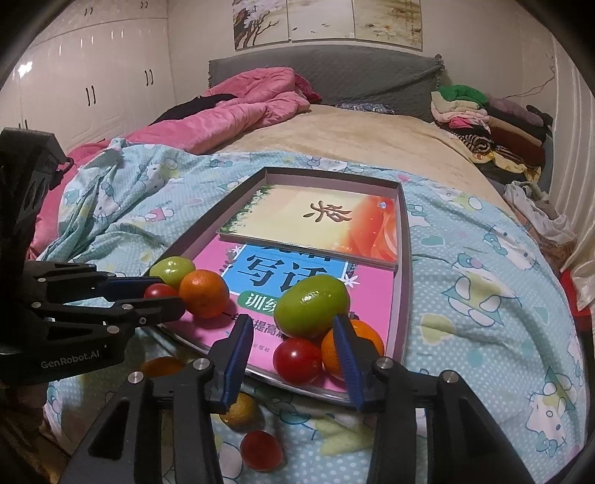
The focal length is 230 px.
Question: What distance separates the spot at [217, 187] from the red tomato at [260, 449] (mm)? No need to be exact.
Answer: about 374 mm

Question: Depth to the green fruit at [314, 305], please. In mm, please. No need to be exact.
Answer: about 143 mm

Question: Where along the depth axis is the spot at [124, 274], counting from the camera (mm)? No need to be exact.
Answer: about 226 mm

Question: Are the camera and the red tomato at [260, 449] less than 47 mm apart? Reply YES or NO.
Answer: NO

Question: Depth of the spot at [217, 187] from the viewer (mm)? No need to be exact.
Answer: about 365 mm

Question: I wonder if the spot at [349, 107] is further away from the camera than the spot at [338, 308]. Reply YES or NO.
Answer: YES

